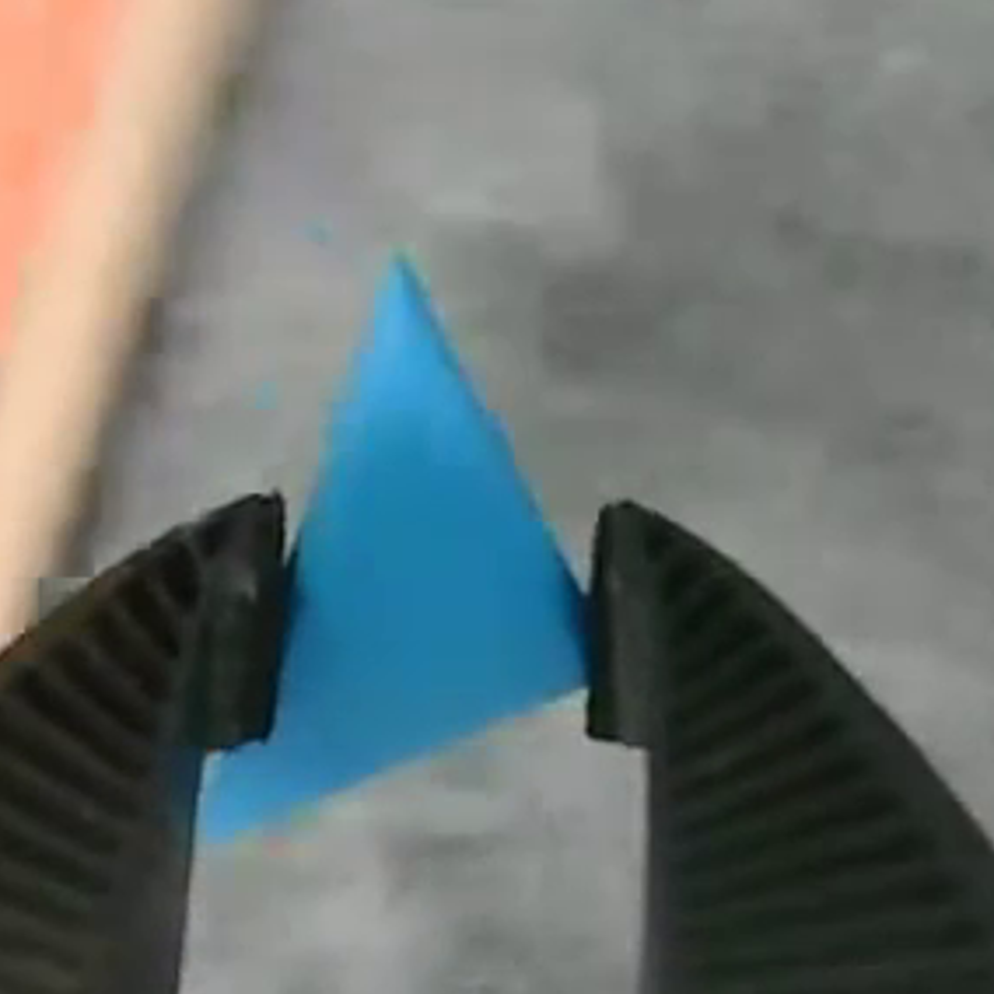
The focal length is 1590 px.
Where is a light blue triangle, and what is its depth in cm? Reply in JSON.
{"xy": [411, 477], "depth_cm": 11.7}
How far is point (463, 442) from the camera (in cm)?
11.7
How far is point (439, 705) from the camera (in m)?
0.121
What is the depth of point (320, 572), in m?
0.119
